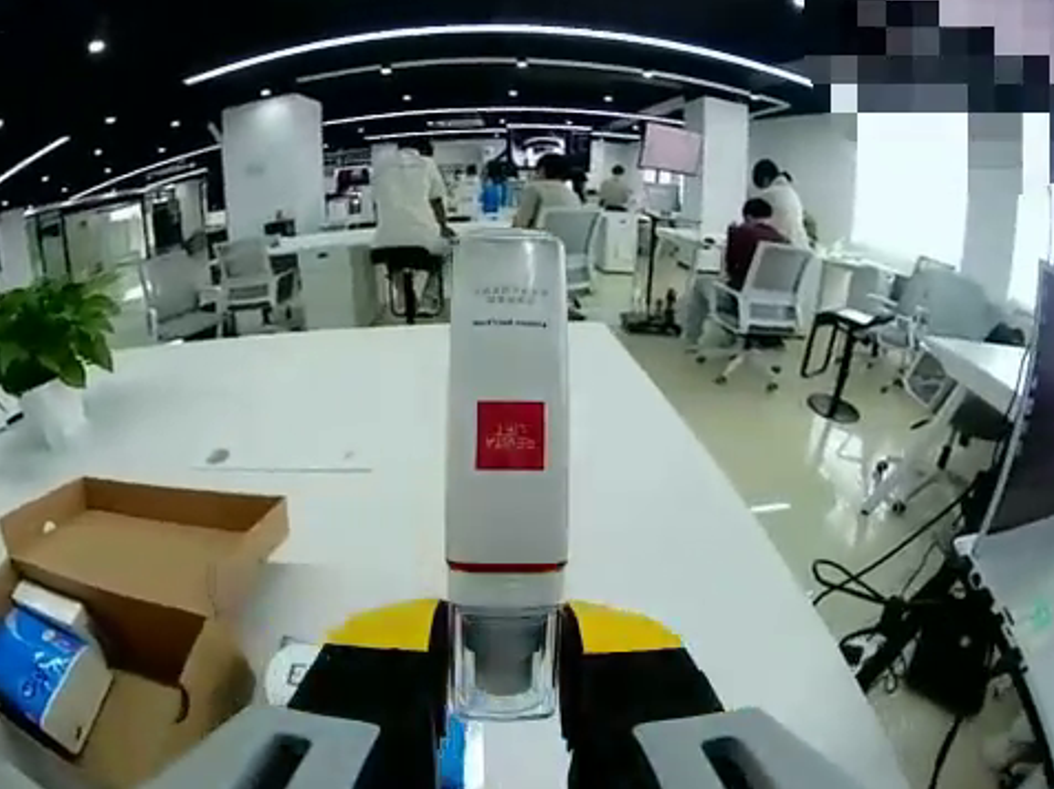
1. I'm curious how wide the tall white cylinder is.
My estimate is 1.1 in.
2. What is the depth value of the tall white cylinder?
About 4.1 in.
